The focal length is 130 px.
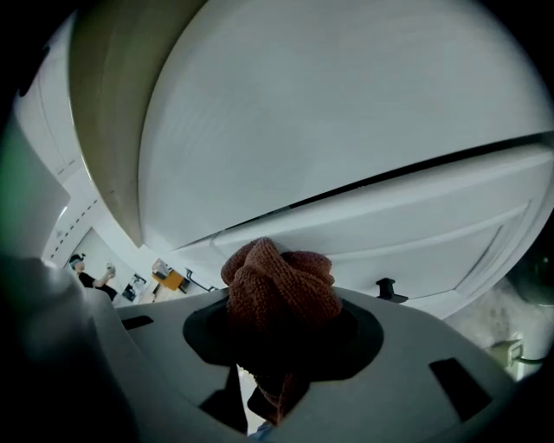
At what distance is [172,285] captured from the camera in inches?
56.22

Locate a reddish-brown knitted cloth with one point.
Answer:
(281, 284)

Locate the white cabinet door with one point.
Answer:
(363, 112)

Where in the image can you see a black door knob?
(385, 289)
